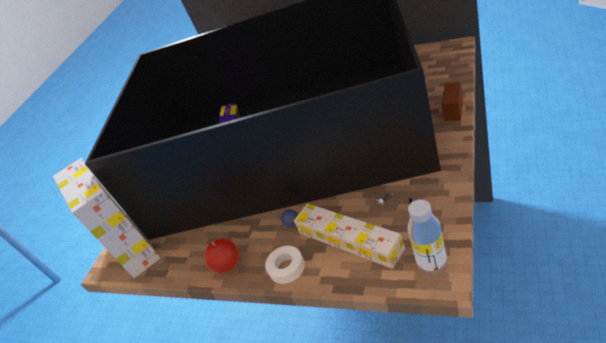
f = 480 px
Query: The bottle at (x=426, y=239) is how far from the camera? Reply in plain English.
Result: Somewhere near 66.1cm.
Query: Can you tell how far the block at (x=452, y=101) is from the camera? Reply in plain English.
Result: Around 92.4cm.
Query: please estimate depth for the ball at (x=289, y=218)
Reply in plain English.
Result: About 86.0cm from the camera.
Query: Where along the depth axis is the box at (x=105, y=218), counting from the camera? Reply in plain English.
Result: About 83.3cm from the camera.
